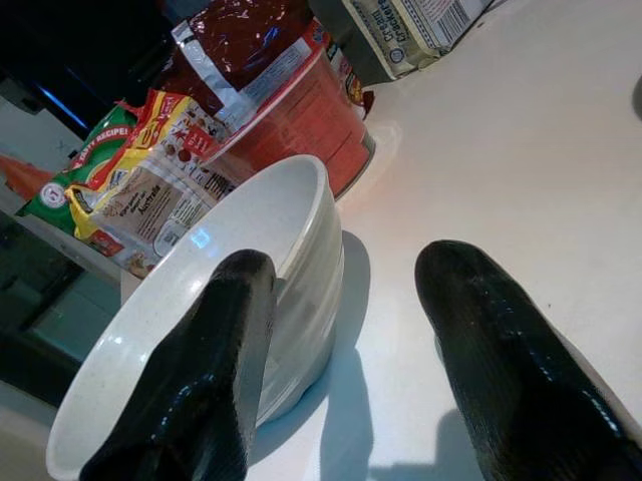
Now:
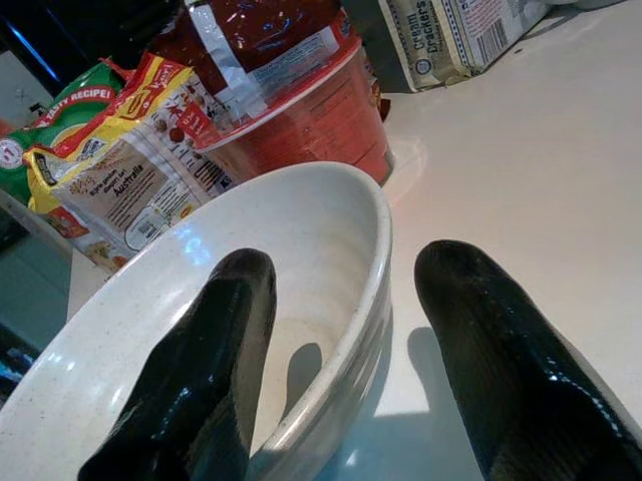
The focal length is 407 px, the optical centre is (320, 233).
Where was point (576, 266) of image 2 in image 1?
[503, 205]
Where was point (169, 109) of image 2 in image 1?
[174, 135]
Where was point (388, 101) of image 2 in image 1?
[372, 92]
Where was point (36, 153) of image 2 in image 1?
[74, 189]
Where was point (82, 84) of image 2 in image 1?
[104, 126]
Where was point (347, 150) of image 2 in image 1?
[326, 143]
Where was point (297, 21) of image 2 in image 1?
[272, 38]
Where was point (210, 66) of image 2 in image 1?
[206, 91]
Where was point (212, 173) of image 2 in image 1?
[220, 183]
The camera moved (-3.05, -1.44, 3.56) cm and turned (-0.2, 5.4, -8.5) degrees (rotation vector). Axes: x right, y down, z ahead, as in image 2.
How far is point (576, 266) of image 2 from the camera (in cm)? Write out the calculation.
In image 1: (503, 205)
Lens distortion: small
Corrected for the turn = (503, 205) rotated by (0.2, -5.4, 8.5) degrees = (461, 228)
Disparity in x = 461 - 576 = -115 px
Pixels from centre = 461 - 320 = 141 px
Depth = (focal length * move right - pixels from centre * move ahead) / disparity = (407 * (-3.05) - 141 * 3.56) / (-115) = (-1241.35 - 501.96) / (-115) = -1743.31 / (-115) = 15.2 cm
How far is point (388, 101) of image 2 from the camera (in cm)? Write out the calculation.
In image 1: (372, 92)
Lens distortion: small
Corrected for the turn = (372, 92) rotated by (0.2, -5.4, 8.5) degrees = (354, 98)
Disparity in x = 354 - 388 = -34 px
Pixels from centre = 354 - 320 = 34 px
Depth = (focal length * move right - pixels from centre * move ahead) / disparity = (407 * (-3.05) - 34 * 3.56) / (-34) = (-1241.35 - 121.04) / (-34) = -1362.39 / (-34) = 40.1 cm
